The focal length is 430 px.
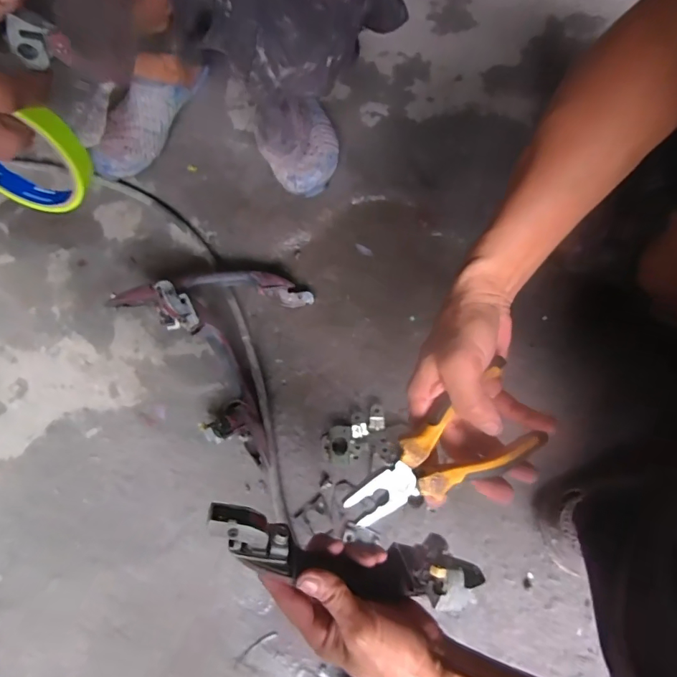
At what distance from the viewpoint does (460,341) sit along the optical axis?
0.304m

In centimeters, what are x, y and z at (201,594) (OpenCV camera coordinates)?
(-17.0, 31.7, 53.2)

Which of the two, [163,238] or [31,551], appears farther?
[163,238]

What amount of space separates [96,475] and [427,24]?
2.998 feet

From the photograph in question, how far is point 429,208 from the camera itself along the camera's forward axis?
2.195ft

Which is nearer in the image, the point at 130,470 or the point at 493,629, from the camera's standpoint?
the point at 493,629

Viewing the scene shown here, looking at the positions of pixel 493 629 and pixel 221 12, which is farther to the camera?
pixel 493 629

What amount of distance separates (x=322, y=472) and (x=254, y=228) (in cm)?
38.2

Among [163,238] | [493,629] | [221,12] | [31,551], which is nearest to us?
[221,12]

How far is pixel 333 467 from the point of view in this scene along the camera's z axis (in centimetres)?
57.1

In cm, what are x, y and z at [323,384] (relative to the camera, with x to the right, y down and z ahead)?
(-2.2, 6.5, 60.5)

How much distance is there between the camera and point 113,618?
1.718 feet

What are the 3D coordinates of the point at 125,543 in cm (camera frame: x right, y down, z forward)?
(-26.9, 25.9, 54.4)

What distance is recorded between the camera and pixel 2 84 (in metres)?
0.254

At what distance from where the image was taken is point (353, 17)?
30.0 centimetres

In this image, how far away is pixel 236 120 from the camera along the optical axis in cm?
73.6

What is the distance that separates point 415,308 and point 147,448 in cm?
42.7

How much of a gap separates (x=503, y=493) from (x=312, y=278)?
1.394ft

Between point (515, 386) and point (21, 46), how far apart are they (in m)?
0.601

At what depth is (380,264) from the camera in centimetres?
65.9

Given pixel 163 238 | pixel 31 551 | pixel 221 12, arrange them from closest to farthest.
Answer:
pixel 221 12, pixel 31 551, pixel 163 238

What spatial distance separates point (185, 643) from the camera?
515 millimetres

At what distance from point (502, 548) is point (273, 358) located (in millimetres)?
382
